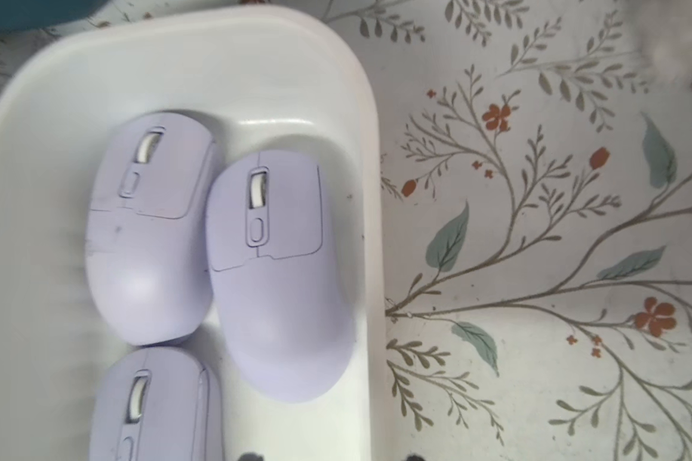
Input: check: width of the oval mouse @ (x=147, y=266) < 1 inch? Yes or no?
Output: No.
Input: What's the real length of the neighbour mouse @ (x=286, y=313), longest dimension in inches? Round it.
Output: I make the neighbour mouse @ (x=286, y=313) about 4 inches.
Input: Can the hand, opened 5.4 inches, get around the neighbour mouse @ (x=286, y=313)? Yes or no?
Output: Yes.
